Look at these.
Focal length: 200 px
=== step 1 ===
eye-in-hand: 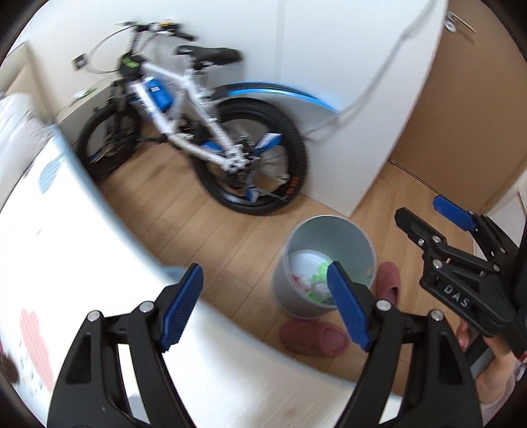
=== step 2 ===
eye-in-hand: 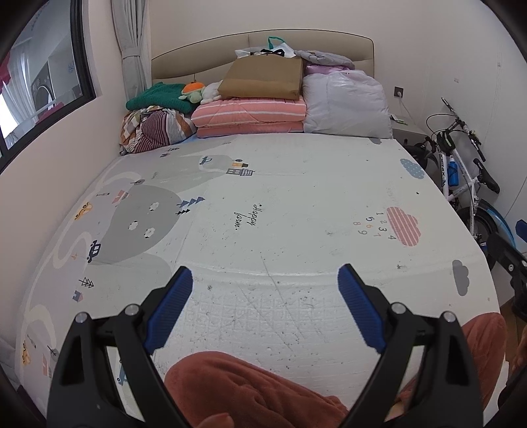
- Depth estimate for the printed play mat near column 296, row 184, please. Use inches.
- 25.7 in
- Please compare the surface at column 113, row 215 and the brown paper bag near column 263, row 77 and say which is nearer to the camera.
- the surface at column 113, row 215
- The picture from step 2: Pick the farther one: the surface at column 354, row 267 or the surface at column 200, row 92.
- the surface at column 200, row 92
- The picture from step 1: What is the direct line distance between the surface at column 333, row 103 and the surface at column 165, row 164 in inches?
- 33.5 in
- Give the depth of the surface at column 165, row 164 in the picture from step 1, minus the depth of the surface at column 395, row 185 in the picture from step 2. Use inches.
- 12.8 in
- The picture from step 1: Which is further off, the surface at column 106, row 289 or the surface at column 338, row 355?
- the surface at column 338, row 355
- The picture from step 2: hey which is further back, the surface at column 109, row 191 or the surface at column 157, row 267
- the surface at column 109, row 191
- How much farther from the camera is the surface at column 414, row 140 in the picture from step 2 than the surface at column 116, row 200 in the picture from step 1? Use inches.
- 10.9 in
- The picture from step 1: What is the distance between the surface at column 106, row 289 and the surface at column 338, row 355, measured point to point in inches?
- 26.6 in
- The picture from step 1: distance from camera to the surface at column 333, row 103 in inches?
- 19.0 in
